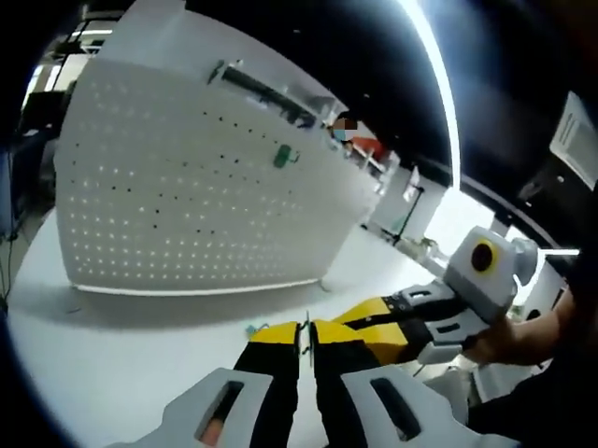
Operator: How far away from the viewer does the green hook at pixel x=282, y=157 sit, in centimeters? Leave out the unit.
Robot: 33.0
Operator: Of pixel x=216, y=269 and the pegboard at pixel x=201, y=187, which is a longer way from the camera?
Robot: pixel x=216, y=269
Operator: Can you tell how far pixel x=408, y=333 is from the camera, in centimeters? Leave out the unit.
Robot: 10.0
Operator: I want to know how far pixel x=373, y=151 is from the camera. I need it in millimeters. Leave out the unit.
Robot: 3764
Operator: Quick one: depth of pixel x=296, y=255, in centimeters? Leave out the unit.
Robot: 50.2
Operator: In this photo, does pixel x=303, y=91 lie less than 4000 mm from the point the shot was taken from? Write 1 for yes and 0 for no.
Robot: 1
